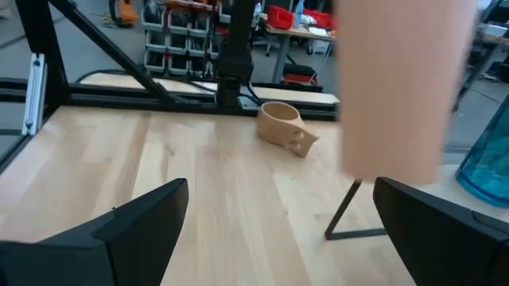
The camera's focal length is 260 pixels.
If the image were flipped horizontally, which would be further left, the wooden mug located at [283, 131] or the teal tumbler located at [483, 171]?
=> the teal tumbler
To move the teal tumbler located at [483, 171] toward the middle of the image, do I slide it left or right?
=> left
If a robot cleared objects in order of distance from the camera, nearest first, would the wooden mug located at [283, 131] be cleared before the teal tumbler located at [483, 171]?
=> no
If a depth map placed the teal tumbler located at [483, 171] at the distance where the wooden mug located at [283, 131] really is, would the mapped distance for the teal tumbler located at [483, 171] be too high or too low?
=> too high
